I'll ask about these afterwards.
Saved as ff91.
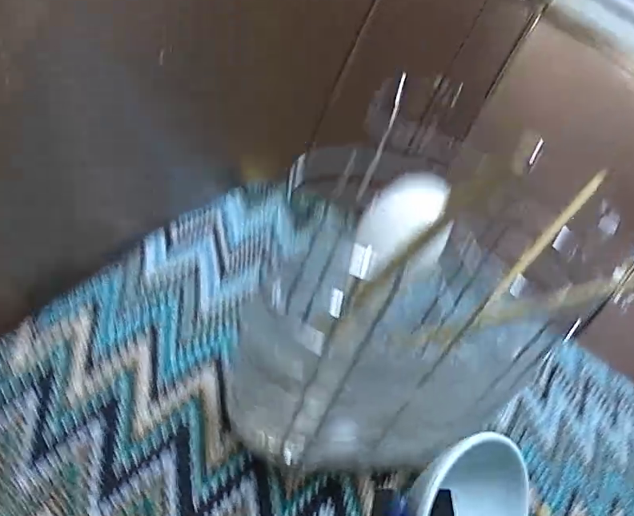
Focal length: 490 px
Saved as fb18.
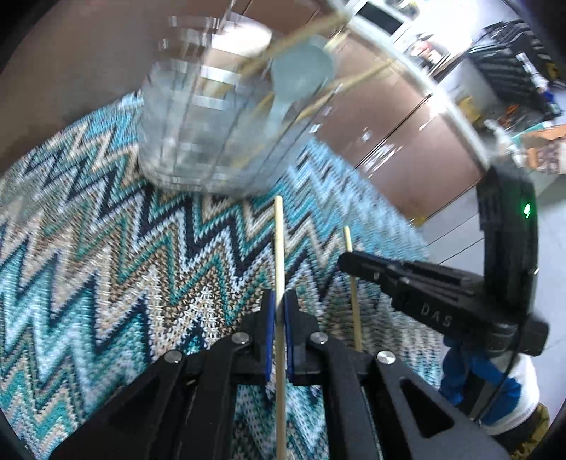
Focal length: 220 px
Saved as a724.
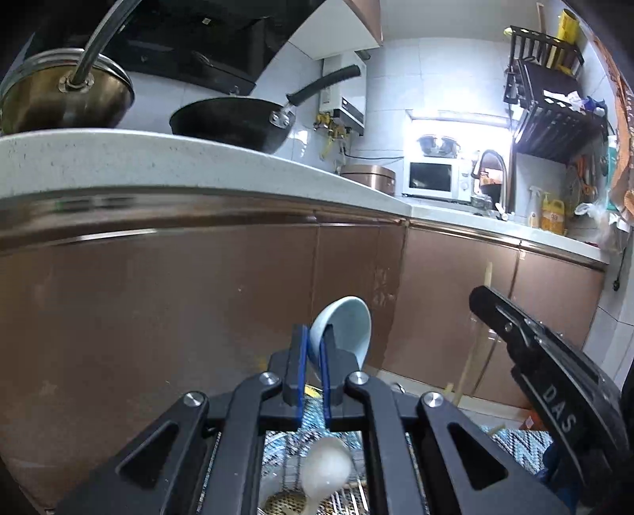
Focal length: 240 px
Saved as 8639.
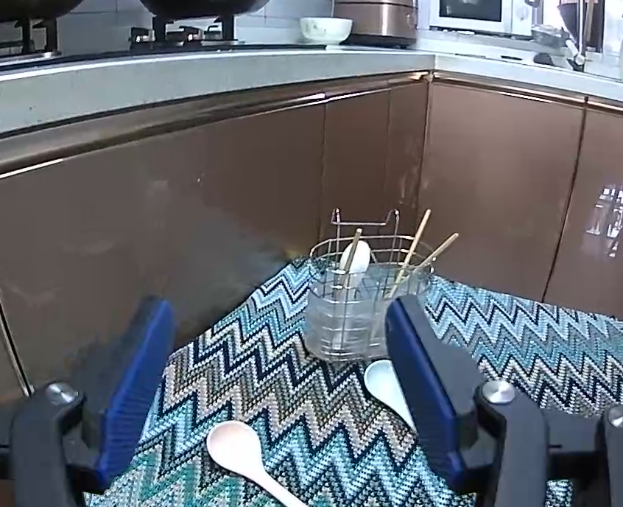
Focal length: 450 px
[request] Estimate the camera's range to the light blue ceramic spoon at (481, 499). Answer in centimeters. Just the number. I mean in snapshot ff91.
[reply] 11.2
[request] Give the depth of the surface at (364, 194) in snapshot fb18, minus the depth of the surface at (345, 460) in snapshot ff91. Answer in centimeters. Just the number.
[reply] 11.8
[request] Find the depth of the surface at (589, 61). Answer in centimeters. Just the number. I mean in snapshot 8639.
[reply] 134.3
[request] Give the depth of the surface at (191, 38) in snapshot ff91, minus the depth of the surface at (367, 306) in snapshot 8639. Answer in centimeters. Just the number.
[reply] -23.7
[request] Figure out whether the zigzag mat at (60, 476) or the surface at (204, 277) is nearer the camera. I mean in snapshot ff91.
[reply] zigzag mat at (60, 476)
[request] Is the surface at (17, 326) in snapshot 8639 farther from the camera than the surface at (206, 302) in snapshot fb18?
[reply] yes
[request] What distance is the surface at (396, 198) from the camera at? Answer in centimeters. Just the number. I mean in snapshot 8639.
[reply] 115.0
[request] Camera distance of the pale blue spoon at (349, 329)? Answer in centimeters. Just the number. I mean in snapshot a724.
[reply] 13.3
